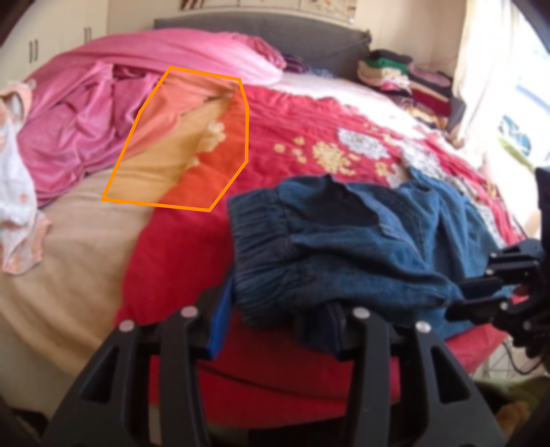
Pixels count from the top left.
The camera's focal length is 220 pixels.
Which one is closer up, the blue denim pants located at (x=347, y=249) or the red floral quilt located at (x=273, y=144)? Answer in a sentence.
Of the blue denim pants located at (x=347, y=249) and the red floral quilt located at (x=273, y=144), the one in front from the camera's view is the blue denim pants.
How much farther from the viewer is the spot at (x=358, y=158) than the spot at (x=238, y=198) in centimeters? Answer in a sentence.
With the spot at (x=238, y=198) set to zero depth, the spot at (x=358, y=158) sits at 18.3 cm.
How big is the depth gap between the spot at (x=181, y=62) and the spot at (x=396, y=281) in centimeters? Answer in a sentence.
The camera's distance to the spot at (x=181, y=62) is greater than its distance to the spot at (x=396, y=281) by 30.1 cm.
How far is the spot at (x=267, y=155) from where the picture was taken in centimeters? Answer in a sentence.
In camera coordinates, the spot at (x=267, y=155) has a depth of 30.6 cm.
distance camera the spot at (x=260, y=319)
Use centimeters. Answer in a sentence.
The scene depth at the spot at (x=260, y=319) is 12.2 cm.
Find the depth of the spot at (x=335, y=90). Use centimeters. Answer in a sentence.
Along the camera's viewing axis, the spot at (x=335, y=90) is 100.6 cm out.
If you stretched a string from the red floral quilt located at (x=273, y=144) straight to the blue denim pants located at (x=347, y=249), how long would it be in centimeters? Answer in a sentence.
Measured point to point, the red floral quilt located at (x=273, y=144) and the blue denim pants located at (x=347, y=249) are 25.2 cm apart.
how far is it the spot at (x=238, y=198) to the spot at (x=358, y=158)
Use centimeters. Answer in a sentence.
The vector from the spot at (x=238, y=198) to the spot at (x=358, y=158) has a length of 26.8 cm.
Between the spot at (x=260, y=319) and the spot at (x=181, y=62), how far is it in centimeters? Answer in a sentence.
The spot at (x=181, y=62) and the spot at (x=260, y=319) are 60.4 cm apart.
